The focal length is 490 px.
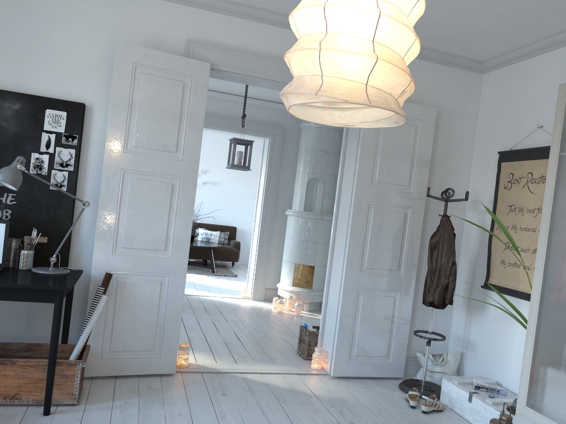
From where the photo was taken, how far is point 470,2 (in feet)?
10.4

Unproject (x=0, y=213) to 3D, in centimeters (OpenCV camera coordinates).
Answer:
(-190, -5, 330)

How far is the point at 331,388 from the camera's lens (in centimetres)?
381

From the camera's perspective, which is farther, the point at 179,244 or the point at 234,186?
the point at 234,186

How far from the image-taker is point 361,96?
110 centimetres

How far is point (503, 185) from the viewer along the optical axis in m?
3.93

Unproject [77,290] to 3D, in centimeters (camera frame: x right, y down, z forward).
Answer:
(-148, 50, 351)

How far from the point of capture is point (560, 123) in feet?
8.45

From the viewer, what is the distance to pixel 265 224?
6.96 meters

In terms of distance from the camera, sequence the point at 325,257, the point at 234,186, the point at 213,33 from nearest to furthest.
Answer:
1. the point at 213,33
2. the point at 325,257
3. the point at 234,186

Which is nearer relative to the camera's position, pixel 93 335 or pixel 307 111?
pixel 307 111

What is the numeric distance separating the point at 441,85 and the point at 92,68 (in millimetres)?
2838

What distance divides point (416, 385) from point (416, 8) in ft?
11.4

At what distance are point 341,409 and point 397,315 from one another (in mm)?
1071

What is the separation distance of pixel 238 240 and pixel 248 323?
487cm

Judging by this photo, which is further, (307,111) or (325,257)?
(325,257)

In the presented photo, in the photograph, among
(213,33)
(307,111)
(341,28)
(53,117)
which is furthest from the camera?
(213,33)

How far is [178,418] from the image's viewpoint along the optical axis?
299 cm

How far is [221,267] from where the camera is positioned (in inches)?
395

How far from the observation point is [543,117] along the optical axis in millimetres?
3660

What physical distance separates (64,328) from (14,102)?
1553 millimetres

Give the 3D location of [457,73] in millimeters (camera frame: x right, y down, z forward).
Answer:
(1535, -1294, 4300)

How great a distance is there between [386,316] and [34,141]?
300cm
